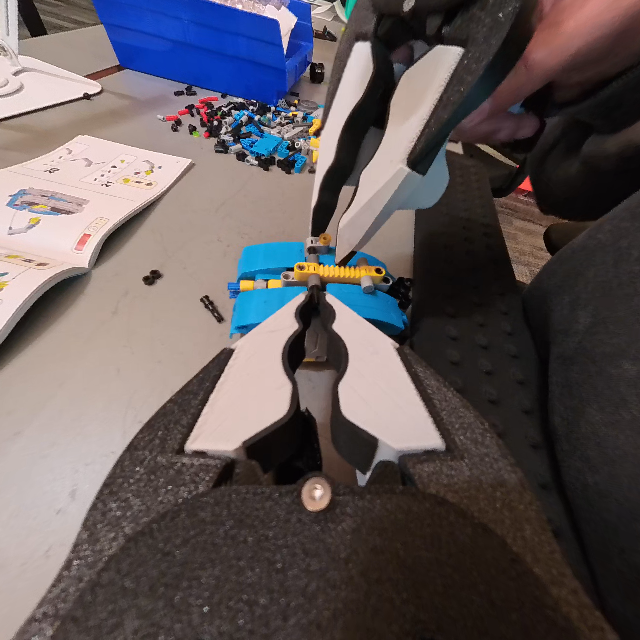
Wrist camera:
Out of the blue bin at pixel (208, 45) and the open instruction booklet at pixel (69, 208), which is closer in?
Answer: The nearer one is the open instruction booklet.
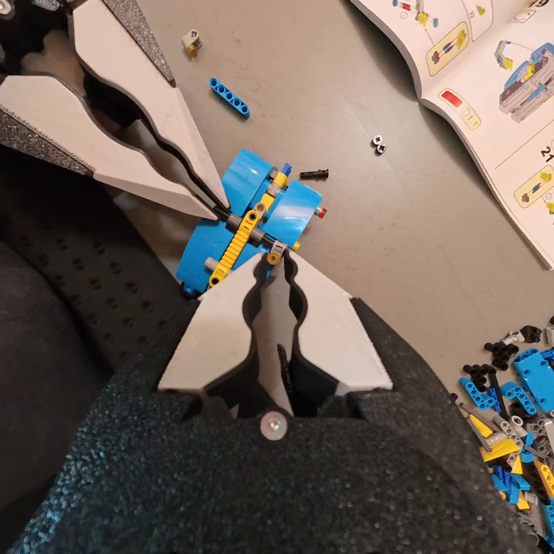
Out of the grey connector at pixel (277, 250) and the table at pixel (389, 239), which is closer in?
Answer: The nearer one is the grey connector.
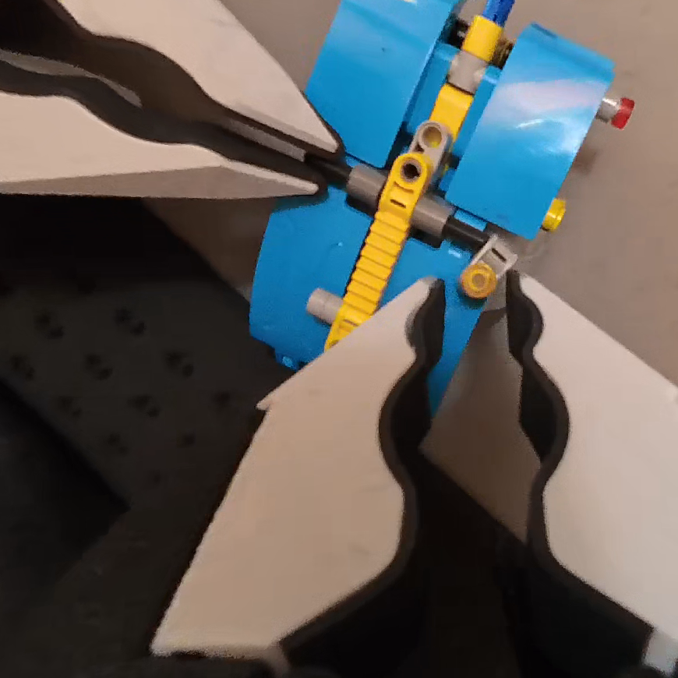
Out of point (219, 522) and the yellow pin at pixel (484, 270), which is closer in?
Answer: The nearer one is point (219, 522).
